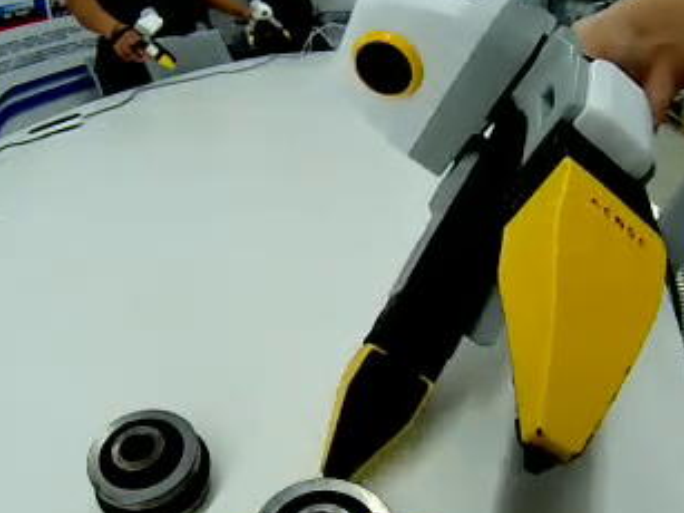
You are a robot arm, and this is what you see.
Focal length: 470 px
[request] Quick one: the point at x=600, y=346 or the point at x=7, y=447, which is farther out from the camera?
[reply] The more distant is the point at x=7, y=447.
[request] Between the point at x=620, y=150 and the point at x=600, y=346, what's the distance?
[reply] Just about 57 millimeters.
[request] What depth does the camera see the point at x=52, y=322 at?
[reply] The depth is 234 millimeters.
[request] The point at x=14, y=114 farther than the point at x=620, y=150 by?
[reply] Roughly 1751 millimeters.
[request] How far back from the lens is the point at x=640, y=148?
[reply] Looks like 101 millimeters.
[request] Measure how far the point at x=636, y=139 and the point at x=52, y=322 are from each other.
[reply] That's roughly 283 millimeters.
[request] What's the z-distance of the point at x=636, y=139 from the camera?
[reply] Looks like 101 millimeters.
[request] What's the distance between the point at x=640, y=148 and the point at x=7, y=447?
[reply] The distance is about 251 millimeters.
